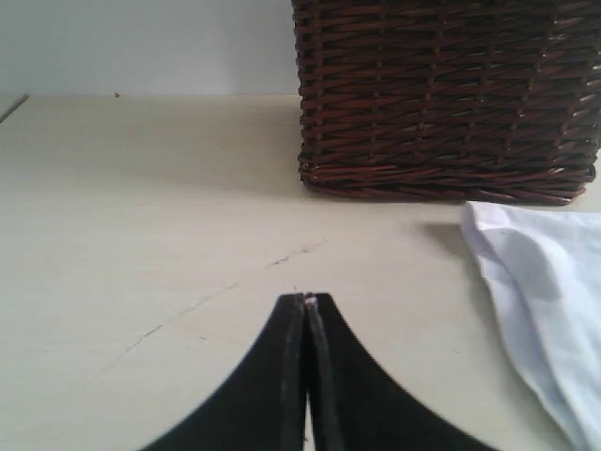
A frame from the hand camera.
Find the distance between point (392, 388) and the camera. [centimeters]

Approx. 7.4 centimeters

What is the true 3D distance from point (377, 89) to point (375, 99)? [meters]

Approx. 0.009 meters

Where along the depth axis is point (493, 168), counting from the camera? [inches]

Approx. 17.0 inches

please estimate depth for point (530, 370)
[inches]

Approx. 11.7 inches

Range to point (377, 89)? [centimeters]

Approx. 38.7 centimeters

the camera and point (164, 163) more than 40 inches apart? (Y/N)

N

